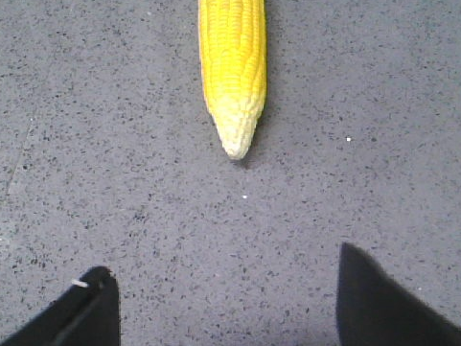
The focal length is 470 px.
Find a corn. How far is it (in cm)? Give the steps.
Pixel: (232, 16)
Edge pixels: (200, 54), (265, 54)
Apparent size = 265 - 200 = 65 px
Actual size ≈ 4.5 cm
Depth = focal length · actual size / apparent size = 470 · 4.5 / 65 = 32.5 cm
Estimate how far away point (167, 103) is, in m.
0.341
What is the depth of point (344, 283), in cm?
11.3
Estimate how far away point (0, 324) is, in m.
0.255
